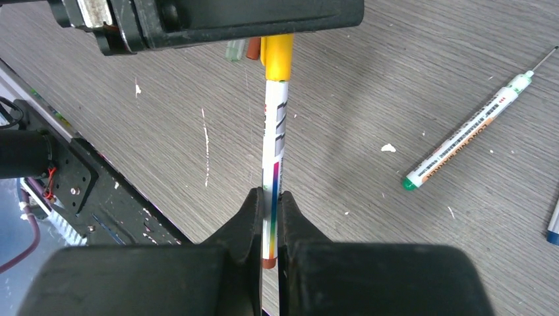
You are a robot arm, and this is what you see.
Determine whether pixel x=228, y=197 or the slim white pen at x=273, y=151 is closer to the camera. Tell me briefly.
The nearer one is the slim white pen at x=273, y=151.
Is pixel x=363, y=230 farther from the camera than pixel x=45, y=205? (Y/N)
N
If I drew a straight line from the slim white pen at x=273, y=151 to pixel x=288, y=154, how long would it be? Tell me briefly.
0.125 metres or so.
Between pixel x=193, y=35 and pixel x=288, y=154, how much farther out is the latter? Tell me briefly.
Approximately 0.171 metres.
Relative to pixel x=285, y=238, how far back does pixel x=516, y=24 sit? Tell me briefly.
It's 0.105 metres deeper.
